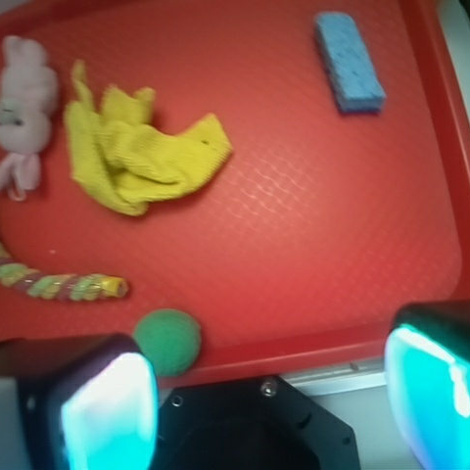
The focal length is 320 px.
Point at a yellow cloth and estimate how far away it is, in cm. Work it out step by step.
Location: (128, 165)
Opposite edges: (65, 122), (208, 180)
Apparent span = sqrt((208 - 65)**2 + (180 - 122)**2) = 154 px
Real span ~ 9.8 cm
Distance = focal length * real span / apparent span = 320 * 9.8 / 154 = 20.4 cm
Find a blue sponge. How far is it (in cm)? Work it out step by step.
Location: (357, 88)
Opposite edges: (327, 71), (368, 54)
Apparent span = sqrt((368 - 327)**2 + (71 - 54)**2) = 44 px
Real span ~ 3.0 cm
Distance = focal length * real span / apparent span = 320 * 3.0 / 44 = 21.8 cm
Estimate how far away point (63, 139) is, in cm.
22.7
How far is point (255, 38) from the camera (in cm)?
23.6
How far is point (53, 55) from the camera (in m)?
0.231
